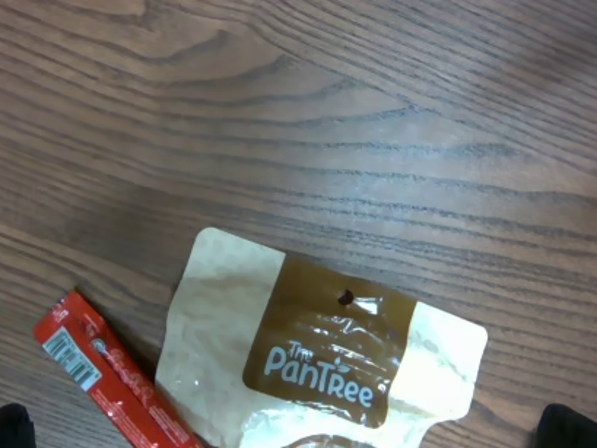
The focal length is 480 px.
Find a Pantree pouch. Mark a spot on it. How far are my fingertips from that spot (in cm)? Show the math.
Where the fingertips would meet: pixel (271, 432), depth ~ 9.5 cm
Pantree pouch: pixel (314, 367), depth ~ 22.0 cm
Ahead = object depth - fingertip depth = 22.0 - 9.5 = 12.5 cm
Right of the fingertips ~ 1.9 cm
Down from the fingertips ~ 1.4 cm
Distance = sqrt(ahead**2 + right**2 + down**2) = sqrt(12.5**2 + 1.9**2 + 1.4**2) = 12.7 cm
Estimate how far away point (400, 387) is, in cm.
22.5
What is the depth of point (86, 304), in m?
0.23
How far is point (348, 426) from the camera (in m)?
0.22
